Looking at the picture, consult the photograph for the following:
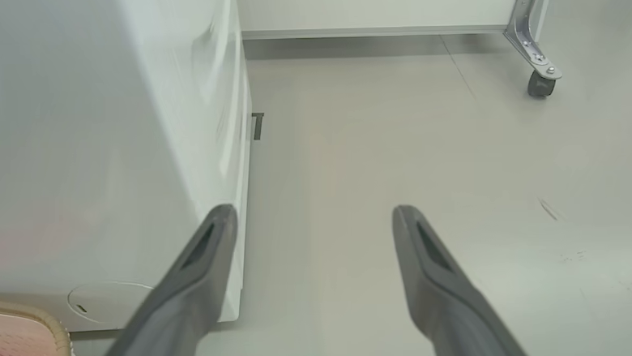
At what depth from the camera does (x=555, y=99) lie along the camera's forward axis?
0.783 meters

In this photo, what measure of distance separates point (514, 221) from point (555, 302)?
0.406 ft

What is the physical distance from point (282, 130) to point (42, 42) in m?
0.528

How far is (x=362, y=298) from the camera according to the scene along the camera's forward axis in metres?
0.487

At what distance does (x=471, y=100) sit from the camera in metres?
0.778

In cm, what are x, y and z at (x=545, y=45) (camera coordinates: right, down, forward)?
(53.0, -30.7, 93.3)

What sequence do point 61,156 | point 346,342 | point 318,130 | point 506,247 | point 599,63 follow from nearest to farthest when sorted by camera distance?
point 61,156, point 346,342, point 506,247, point 318,130, point 599,63

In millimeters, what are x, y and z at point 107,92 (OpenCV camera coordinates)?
(-115, -47, 214)

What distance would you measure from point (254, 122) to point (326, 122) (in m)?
0.132

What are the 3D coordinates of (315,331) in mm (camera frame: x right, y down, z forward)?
(-1, 176, 458)

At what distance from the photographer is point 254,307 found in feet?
1.562

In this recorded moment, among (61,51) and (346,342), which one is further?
(346,342)

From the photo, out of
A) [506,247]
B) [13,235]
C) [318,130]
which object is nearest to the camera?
[13,235]

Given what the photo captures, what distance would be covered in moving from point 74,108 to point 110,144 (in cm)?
3.0

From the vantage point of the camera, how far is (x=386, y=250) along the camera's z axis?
0.535 meters

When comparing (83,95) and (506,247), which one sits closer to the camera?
(83,95)

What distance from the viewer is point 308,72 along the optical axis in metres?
0.842

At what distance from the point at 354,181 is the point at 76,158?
43.6cm

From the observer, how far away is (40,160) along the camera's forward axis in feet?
0.798

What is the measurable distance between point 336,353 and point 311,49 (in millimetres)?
675

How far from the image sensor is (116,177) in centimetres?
26.0

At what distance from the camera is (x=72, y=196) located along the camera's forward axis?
0.883 feet

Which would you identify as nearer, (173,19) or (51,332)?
(173,19)
